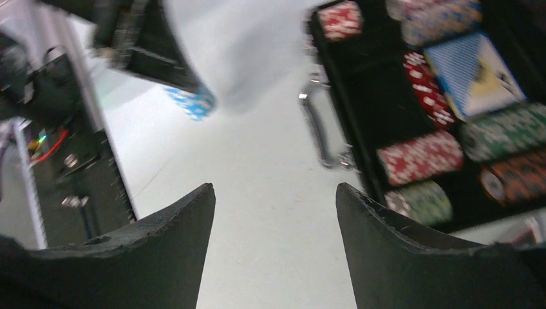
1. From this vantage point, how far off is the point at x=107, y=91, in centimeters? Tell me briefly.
In camera coordinates, the point at x=107, y=91 has a depth of 41.4 centimeters.
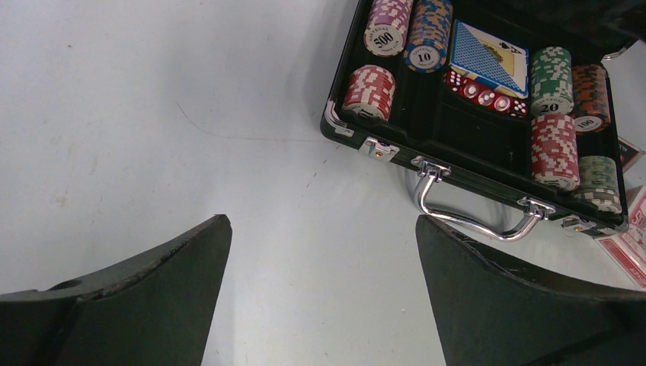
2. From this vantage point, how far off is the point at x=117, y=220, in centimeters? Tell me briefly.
In camera coordinates, the point at x=117, y=220 has a depth of 22.5 centimeters.
